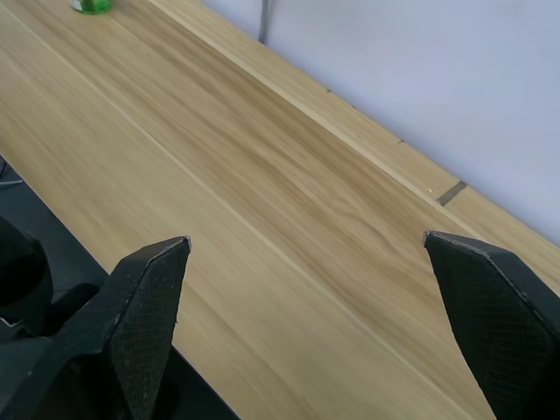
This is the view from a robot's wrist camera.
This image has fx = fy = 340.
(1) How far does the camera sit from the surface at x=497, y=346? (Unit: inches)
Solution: Looks like 2.7 inches.
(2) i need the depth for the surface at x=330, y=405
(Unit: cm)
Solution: 22.0 centimeters.
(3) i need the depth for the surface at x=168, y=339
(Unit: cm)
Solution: 8.3 centimeters.
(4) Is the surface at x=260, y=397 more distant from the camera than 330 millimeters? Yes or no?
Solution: no
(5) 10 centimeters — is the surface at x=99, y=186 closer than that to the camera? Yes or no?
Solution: no
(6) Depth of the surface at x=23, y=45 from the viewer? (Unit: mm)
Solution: Its depth is about 343 millimeters.
